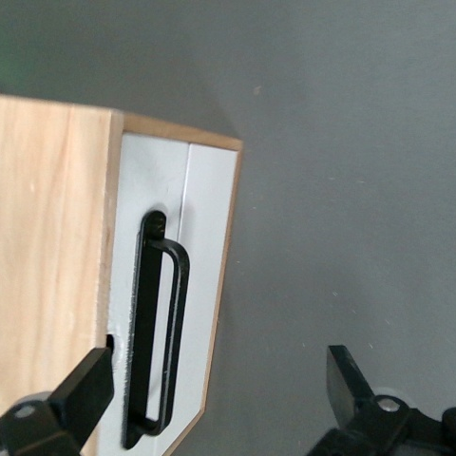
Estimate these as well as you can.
Find: distance between gripper tips and the black handle at <151, 246>. Answer in millimeters. No need to be exact. Answer: 133
